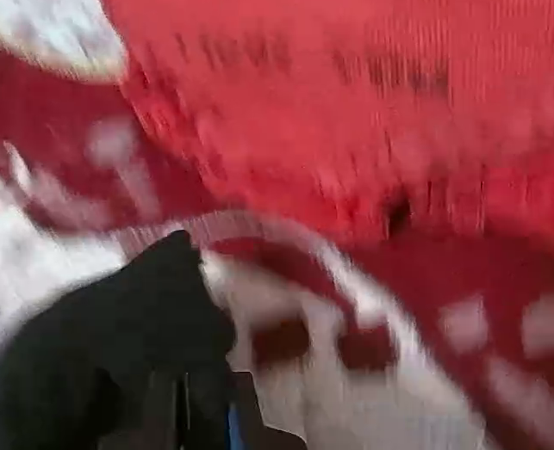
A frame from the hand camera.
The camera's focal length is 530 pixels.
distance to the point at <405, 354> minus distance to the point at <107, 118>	-13.0 centimetres
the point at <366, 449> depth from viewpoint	14.6 centimetres
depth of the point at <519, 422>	13.8 centimetres
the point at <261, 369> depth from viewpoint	17.2 centimetres
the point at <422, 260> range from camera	18.3 centimetres
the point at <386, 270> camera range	18.4 centimetres
